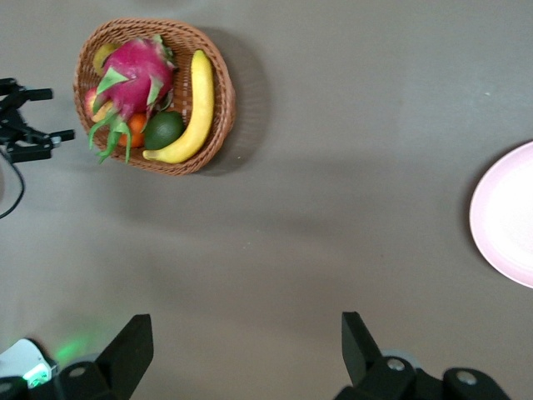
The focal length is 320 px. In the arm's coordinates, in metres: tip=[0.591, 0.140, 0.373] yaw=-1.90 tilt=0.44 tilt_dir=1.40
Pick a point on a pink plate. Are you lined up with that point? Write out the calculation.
Pink plate: at (508, 217)
Going straight down, the gripper lands at: (360, 198)
Gap right in the picture ≈ 0.190 m
Gap up in the picture ≈ -0.011 m
Picture right, in the arm's axes = (cos(yaw), sin(yaw)) = (cos(-1.90), sin(-1.90)) = (-0.323, -0.946)
Picture up, in the arm's axes = (-sin(yaw), cos(yaw)) = (0.946, -0.323)
Move = gap right · picture right + gap up · picture up = 0.190 · (-0.323, -0.946) + (-0.011) · (0.946, -0.323) = (-0.072, -0.176) m
Target = tip + move = (0.591, 0.140) + (-0.072, -0.176) = (0.519, -0.036) m
Length of the move = √((-0.072)² + (-0.176)²) = 0.190 m
Lined up (within 0.02 m)? 0.190 ≥ 0.02, so no
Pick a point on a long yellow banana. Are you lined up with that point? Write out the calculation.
Long yellow banana: at (196, 109)
Going straight down, the gripper lands at: (360, 198)
Gap right in the picture ≈ -0.254 m
Gap up in the picture ≈ 0.139 m
Picture right, in the arm's axes = (cos(yaw), sin(yaw)) = (cos(-1.90), sin(-1.90)) = (-0.323, -0.946)
Picture up, in the arm's axes = (-sin(yaw), cos(yaw)) = (0.946, -0.323)
Move = gap right · picture right + gap up · picture up = -0.254 · (-0.323, -0.946) + 0.139 · (0.946, -0.323) = (0.214, 0.195) m
Target = tip + move = (0.591, 0.140) + (0.214, 0.195) = (0.805, 0.335) m
Length of the move = √(0.214² + 0.195²) = 0.290 m
Lined up (within 0.02 m)? 0.290 ≥ 0.02, so no
